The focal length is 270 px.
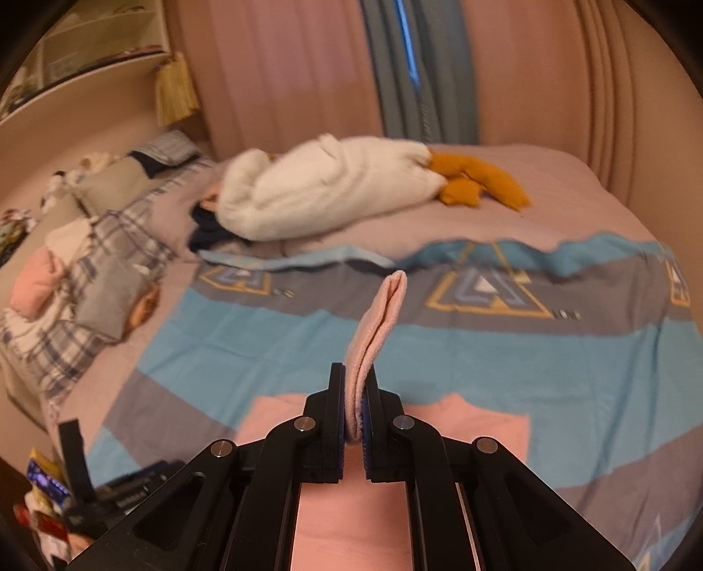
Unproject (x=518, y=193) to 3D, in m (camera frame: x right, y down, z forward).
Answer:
(0.427, -0.274, 0.559)

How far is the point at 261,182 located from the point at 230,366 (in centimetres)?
40.1

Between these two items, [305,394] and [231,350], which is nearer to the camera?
[305,394]

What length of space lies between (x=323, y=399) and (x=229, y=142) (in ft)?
5.345

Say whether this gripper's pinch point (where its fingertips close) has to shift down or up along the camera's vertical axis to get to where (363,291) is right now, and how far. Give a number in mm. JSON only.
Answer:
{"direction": "up", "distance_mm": 53}

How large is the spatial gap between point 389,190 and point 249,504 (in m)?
0.599

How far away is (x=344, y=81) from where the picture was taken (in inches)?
36.39

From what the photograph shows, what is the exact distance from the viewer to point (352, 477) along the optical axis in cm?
27.3

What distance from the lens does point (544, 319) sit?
0.384 meters

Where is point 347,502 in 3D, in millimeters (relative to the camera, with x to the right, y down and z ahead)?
(-4, 230, 248)

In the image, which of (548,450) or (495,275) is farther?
(495,275)

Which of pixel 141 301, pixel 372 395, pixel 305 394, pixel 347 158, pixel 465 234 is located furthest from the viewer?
pixel 141 301

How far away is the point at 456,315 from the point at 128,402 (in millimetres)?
667

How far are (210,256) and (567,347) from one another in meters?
0.858

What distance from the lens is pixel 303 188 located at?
520 millimetres

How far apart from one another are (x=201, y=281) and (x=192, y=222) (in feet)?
0.949

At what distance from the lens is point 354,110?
1.010 metres

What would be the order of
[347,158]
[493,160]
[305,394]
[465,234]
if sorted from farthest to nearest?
[493,160]
[347,158]
[465,234]
[305,394]

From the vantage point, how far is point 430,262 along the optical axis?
1.688 feet

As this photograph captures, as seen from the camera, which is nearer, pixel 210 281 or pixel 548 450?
pixel 548 450

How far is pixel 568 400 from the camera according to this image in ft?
0.886

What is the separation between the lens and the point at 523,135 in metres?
0.832

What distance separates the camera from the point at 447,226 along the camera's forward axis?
495 mm

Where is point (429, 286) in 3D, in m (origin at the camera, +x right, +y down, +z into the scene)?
(0.145, -0.026, 0.492)

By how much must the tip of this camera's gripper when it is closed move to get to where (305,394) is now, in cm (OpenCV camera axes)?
(-6.8, 10.0, 24.5)

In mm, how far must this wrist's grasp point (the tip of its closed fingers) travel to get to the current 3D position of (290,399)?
281

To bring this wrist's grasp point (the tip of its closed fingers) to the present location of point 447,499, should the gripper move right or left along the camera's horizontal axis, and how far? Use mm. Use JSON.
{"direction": "right", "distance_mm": 21}
